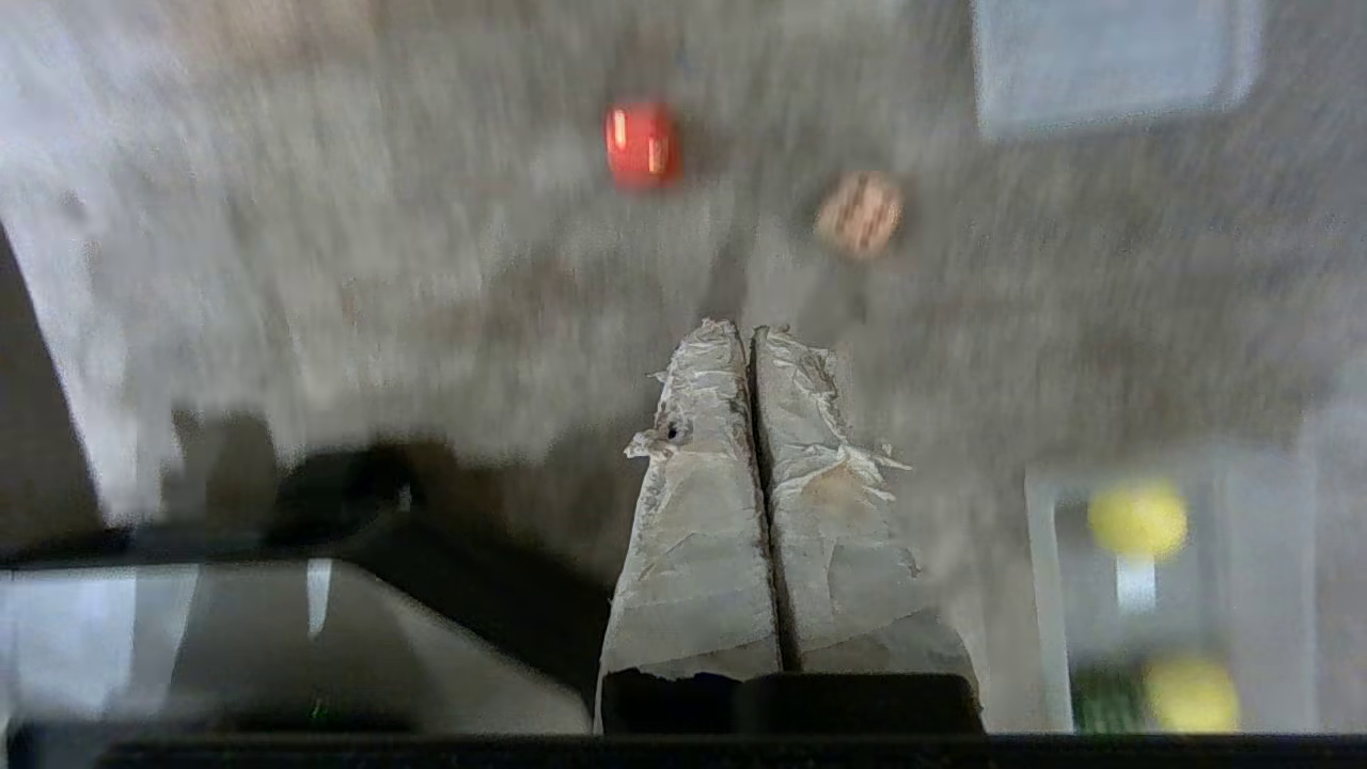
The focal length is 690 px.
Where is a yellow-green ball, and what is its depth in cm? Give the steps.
Location: (1136, 511)
Opposite edges: (1137, 483), (1137, 556)
Apparent span = 556 − 483 = 73 px
True span ≈ 5.8 cm
Distance = focal length × true span / apparent span = 690 × 5.8 / 73 = 54.8 cm
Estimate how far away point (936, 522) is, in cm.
59.5
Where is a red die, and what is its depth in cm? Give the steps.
Location: (638, 126)
Opposite edges: (607, 148), (674, 142)
Apparent span = √((674 − 607)² + (148 − 142)²) = 67 px
True span ≈ 4.9 cm
Distance = focal length × true span / apparent span = 690 × 4.9 / 67 = 50.5 cm
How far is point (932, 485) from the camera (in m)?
0.587
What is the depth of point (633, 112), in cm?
49.3
